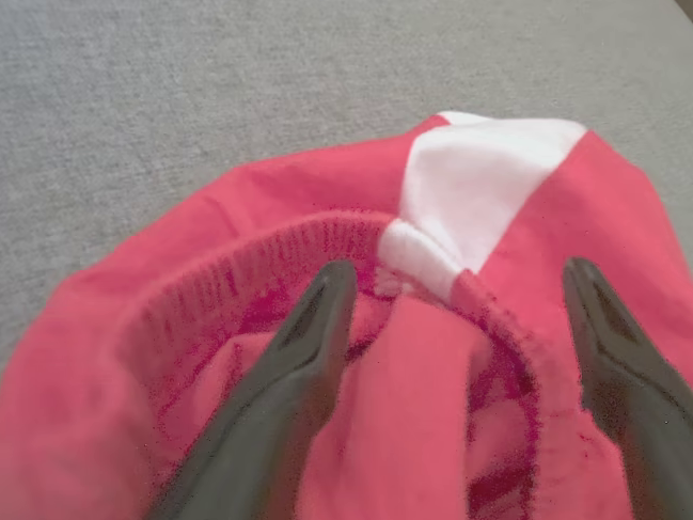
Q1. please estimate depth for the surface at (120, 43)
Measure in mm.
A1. Maybe 179 mm.

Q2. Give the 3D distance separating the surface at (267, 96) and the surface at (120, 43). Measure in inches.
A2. About 1.9 in apart.

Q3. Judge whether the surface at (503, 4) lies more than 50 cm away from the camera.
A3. no

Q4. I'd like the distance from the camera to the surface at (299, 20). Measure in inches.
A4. It's about 8.6 in away.

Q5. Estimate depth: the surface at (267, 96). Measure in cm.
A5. Depth: 19.3 cm.

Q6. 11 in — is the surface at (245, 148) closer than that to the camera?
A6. yes

